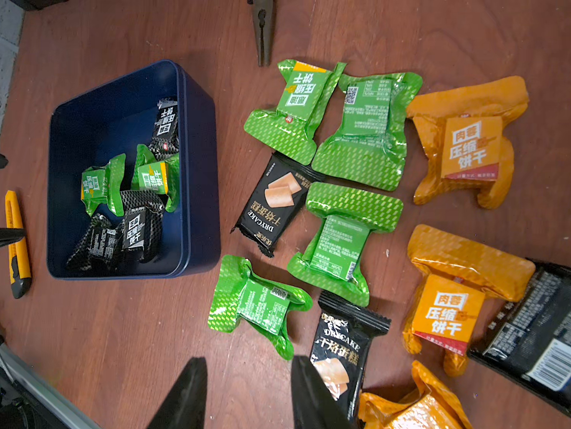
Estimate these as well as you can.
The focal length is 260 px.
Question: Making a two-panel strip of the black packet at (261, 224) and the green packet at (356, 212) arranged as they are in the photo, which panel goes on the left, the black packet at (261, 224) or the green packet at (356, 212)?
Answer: the black packet

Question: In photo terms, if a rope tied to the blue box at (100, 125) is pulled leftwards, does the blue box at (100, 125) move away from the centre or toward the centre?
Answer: away from the centre

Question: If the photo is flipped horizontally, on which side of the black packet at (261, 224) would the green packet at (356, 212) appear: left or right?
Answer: left

